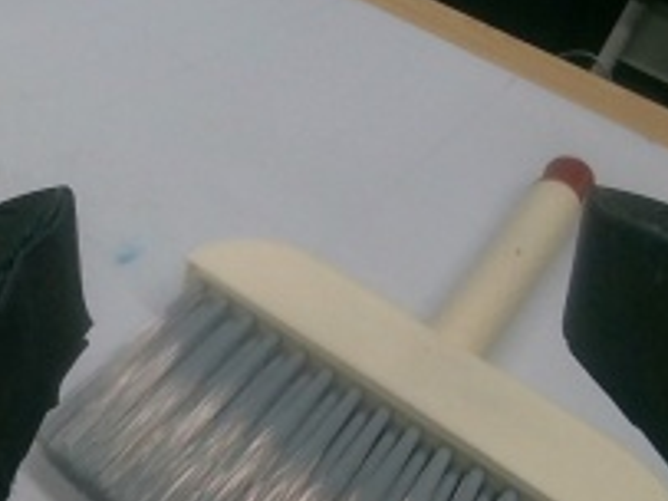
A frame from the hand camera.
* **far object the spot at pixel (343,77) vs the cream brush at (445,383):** spot at pixel (343,77)
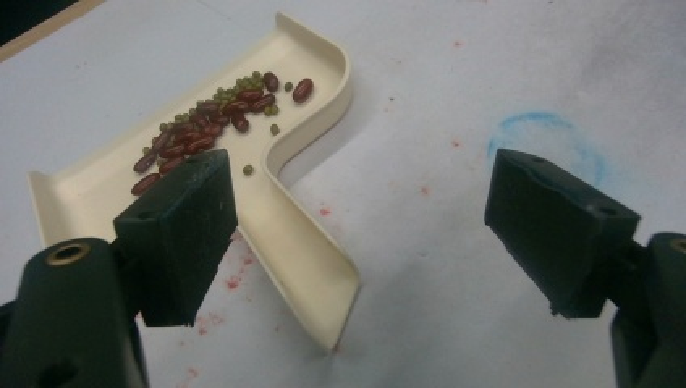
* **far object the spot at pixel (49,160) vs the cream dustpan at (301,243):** spot at pixel (49,160)
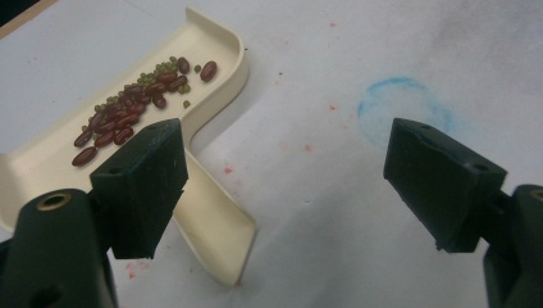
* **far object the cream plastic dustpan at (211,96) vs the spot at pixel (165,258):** cream plastic dustpan at (211,96)
